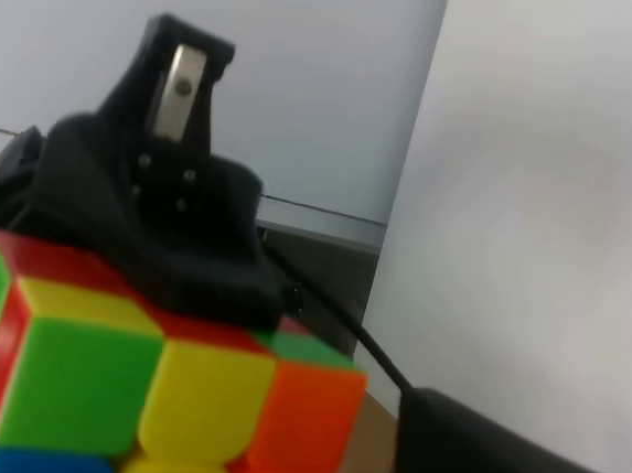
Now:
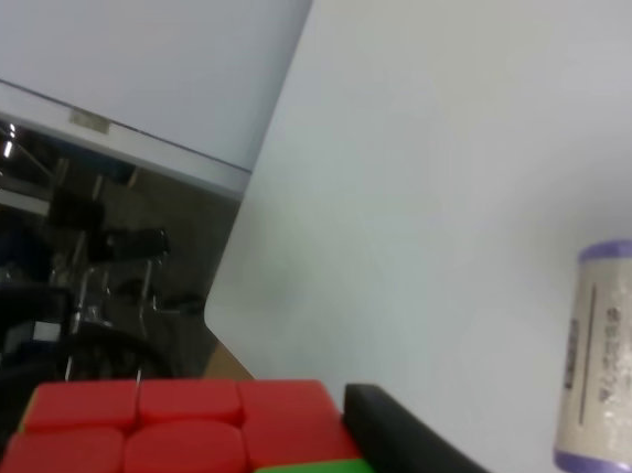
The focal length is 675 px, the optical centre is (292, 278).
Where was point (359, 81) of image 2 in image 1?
[547, 119]
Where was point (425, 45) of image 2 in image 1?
[620, 76]
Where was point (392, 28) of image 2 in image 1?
[580, 62]
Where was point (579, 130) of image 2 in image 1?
out of view
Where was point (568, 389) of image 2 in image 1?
out of view
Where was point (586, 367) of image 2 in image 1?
out of view
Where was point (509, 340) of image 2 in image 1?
out of view
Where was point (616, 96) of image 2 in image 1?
out of view
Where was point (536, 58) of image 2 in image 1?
out of view
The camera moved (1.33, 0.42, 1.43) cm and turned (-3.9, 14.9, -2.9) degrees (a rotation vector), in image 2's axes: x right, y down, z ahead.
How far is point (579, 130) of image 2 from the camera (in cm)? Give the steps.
Match in image 1: out of view, so can't triangulate
Depth ~ 43.9 cm
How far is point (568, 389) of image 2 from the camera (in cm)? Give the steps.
Match in image 1: out of view, so can't triangulate
Depth ~ 36.6 cm
